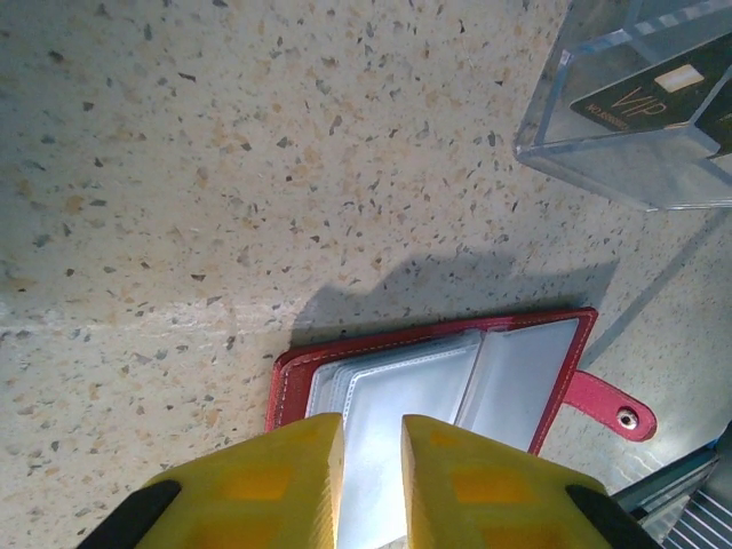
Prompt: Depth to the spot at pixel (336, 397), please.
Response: roughly 13.1 cm

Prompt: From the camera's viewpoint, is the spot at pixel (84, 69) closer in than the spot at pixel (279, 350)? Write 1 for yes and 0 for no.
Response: 1

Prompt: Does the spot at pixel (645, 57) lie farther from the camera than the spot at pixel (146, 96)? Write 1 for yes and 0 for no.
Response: 1

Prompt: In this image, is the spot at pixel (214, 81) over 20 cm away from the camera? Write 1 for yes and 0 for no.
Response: 0

